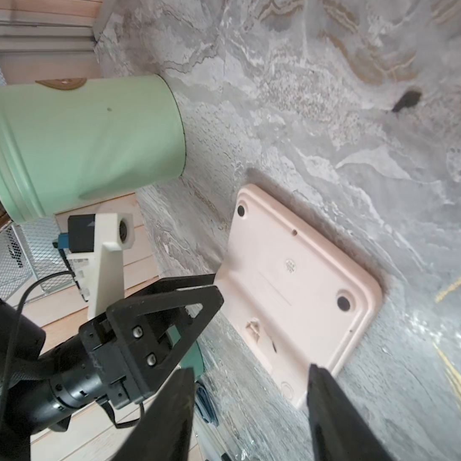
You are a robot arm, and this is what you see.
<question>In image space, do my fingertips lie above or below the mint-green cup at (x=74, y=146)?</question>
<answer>In the camera image, the fingertips are below the mint-green cup at (x=74, y=146).</answer>
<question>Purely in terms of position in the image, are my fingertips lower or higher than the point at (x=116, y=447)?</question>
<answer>In the image, the fingertips appear higher than the point at (x=116, y=447).</answer>
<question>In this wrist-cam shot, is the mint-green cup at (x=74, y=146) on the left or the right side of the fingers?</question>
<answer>It's left for the mint-green cup at (x=74, y=146).</answer>
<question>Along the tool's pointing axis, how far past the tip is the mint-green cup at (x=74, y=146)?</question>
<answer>0.168 m or so.</answer>
